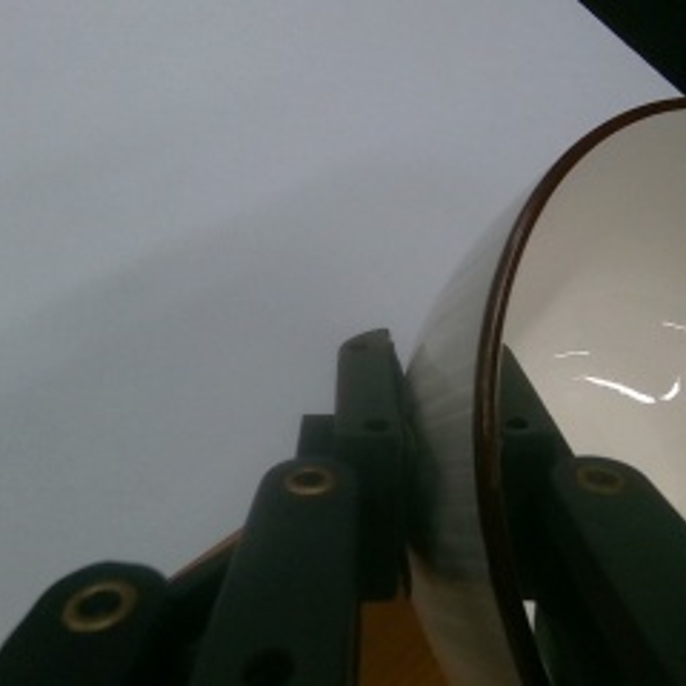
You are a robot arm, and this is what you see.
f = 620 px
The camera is 0.158 m above the table.
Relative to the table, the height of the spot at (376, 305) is 0.000 m.
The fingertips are 0.067 m off the table.
